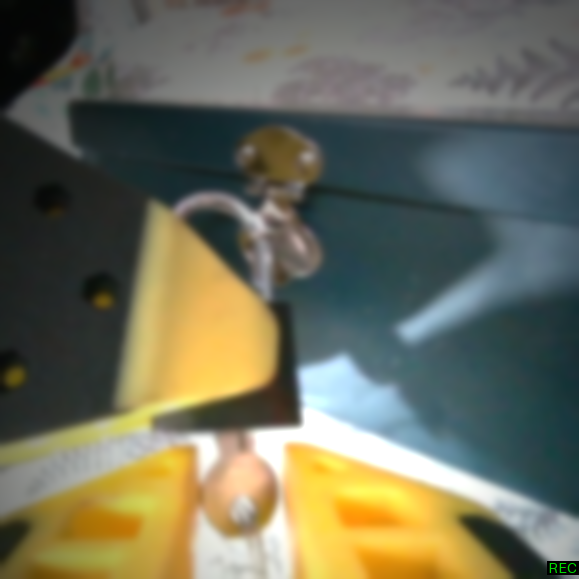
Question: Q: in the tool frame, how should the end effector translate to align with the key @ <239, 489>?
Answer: Left: 0.001 meters, down: 0.005 meters.

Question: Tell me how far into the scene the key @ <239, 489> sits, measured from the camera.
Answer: ~0.094 meters.

